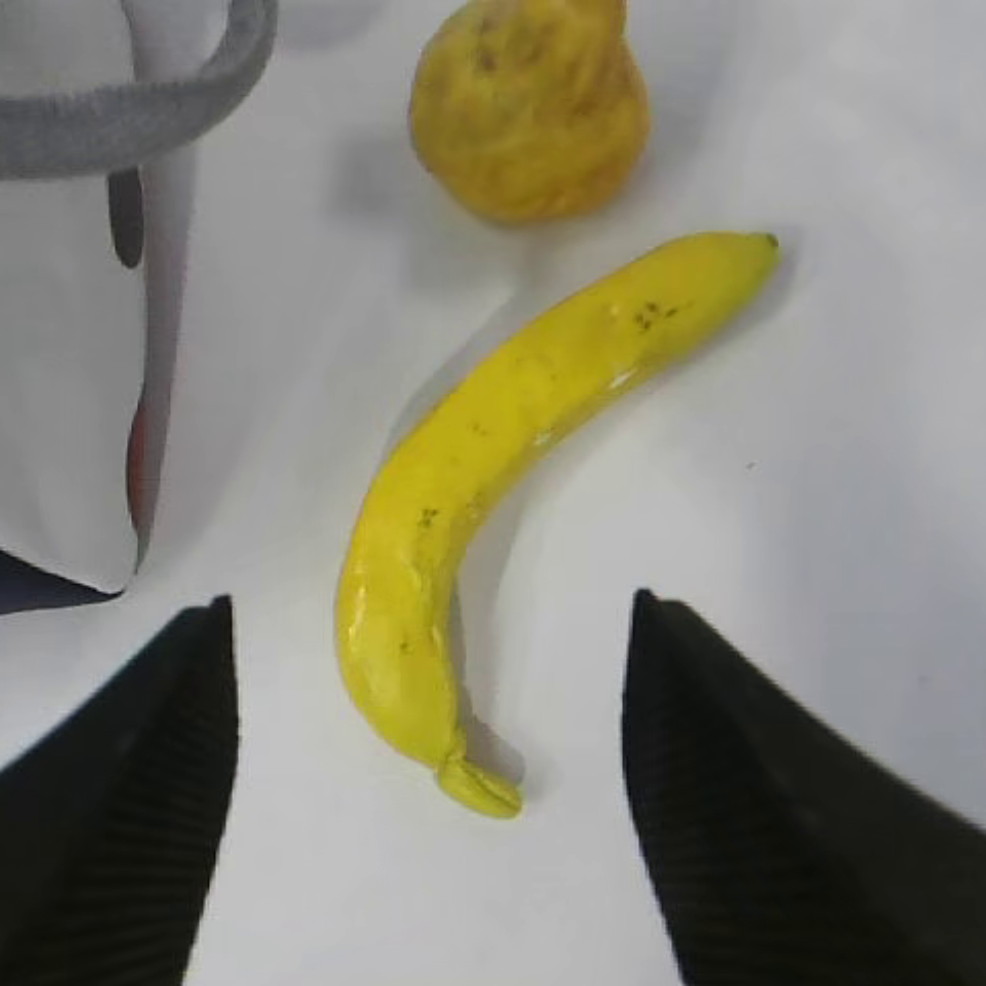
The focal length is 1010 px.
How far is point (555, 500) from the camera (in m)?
0.314
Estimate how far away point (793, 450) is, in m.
0.313
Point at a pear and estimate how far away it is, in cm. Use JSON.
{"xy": [526, 105], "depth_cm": 28.6}
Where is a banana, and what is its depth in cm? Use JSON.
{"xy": [496, 463], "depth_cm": 28.4}
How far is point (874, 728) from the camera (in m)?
0.290
